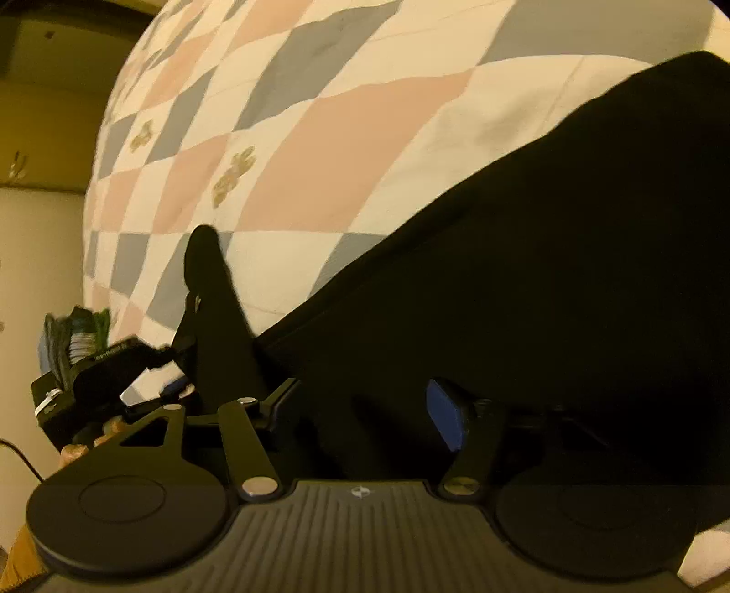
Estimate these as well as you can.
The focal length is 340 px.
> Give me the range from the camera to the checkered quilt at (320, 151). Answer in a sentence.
The depth of the checkered quilt at (320, 151) is 8.9 inches.
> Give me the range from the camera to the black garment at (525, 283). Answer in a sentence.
The depth of the black garment at (525, 283) is 4.9 inches.
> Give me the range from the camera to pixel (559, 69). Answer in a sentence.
The depth of pixel (559, 69) is 4.9 inches.
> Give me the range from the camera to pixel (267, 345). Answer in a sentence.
The depth of pixel (267, 345) is 8.8 inches.
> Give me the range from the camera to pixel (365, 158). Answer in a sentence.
The depth of pixel (365, 158) is 7.9 inches.
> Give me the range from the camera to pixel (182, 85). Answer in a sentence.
The depth of pixel (182, 85) is 15.7 inches.
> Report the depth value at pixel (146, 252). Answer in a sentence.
From the viewpoint of this photo, pixel (146, 252) is 17.3 inches away.
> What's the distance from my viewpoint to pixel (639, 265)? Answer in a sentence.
The camera depth at pixel (639, 265) is 3.8 inches.
